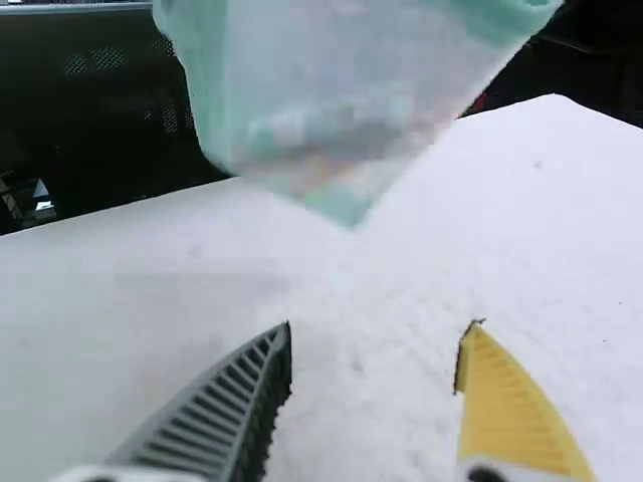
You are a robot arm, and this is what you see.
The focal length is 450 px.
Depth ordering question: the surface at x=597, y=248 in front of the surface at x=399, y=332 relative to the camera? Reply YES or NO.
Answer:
NO.
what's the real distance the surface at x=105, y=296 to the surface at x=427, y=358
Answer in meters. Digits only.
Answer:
0.270
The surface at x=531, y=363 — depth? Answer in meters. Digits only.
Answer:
0.324
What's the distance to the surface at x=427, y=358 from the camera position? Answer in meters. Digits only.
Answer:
0.329
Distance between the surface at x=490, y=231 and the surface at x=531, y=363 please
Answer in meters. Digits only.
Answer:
0.153
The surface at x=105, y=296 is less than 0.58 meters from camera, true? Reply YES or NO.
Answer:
YES.
